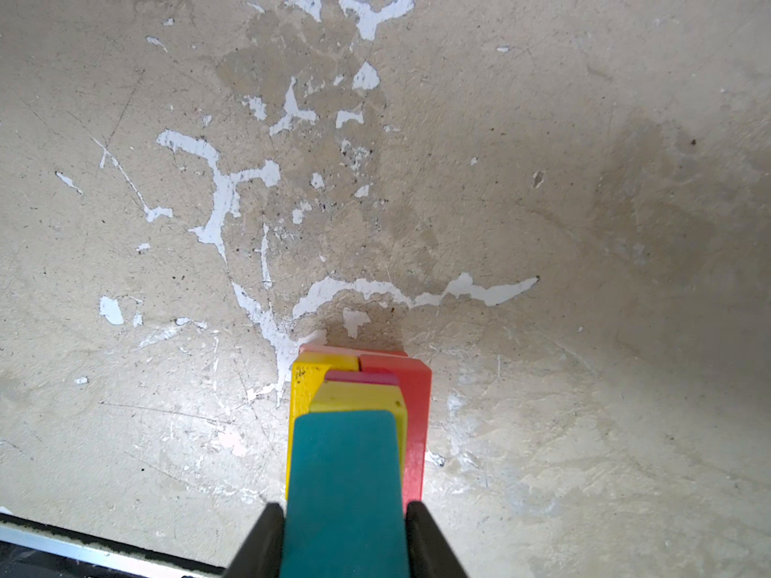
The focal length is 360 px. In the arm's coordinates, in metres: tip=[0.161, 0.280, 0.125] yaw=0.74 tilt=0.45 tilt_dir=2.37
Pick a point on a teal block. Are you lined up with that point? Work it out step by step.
Teal block: at (344, 545)
Going straight down, the gripper lands at: (338, 526)
Error right in the image ≈ 0.002 m
Error up in the image ≈ 0.001 m
Image right, in the arm's axes = (cos(yaw), sin(yaw)) = (cos(0.74), sin(0.74)) = (0.738, 0.674)
Image up, in the arm's axes = (-sin(yaw), cos(yaw)) = (-0.674, 0.738)
Move = error right · image right + error up · image up = 0.002 · (0.738, 0.674) + 0.001 · (-0.674, 0.738) = (0.001, 0.002) m
New position = tip + move = (0.161, 0.280) + (0.001, 0.002) = (0.162, 0.282) m
Length of the move = √(0.001² + 0.002²) = 0.002 m
Lined up (within 0.02 m)? 0.002 < 0.02, so yes
